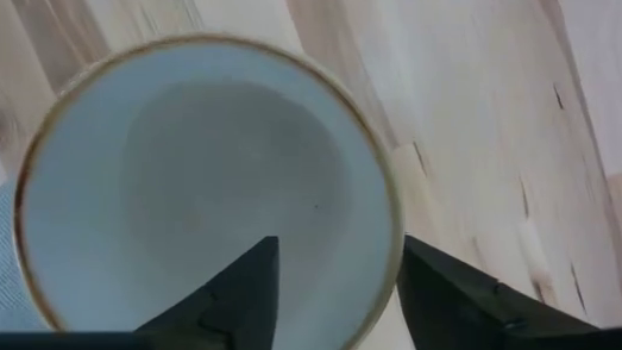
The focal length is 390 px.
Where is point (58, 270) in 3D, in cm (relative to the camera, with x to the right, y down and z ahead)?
(-6.8, 2.6, 10.1)

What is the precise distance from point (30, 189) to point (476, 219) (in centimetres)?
20.5

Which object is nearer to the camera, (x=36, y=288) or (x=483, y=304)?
(x=483, y=304)

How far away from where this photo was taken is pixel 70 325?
0.098m

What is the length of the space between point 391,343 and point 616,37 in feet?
0.674

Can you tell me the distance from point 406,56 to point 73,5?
0.178 m

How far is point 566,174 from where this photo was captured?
0.705 feet

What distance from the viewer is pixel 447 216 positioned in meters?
0.216

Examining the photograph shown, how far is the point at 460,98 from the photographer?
209mm

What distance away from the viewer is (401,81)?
8.19 inches

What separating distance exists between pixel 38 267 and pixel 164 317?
0.186ft

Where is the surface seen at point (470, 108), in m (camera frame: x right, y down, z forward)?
(0.086, -0.035, 0.210)

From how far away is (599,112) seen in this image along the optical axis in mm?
212

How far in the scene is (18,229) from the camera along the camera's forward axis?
0.304ft

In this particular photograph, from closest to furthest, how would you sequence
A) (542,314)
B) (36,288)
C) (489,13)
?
1. (542,314)
2. (36,288)
3. (489,13)

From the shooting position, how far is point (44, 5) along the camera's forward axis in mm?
200

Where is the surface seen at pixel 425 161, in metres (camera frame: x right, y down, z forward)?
(0.062, -0.007, 0.213)

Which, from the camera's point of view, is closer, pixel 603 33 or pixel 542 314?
pixel 542 314

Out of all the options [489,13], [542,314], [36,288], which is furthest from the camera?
[489,13]

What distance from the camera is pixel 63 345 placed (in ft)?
0.113

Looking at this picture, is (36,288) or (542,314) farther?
(36,288)

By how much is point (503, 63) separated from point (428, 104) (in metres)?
0.044
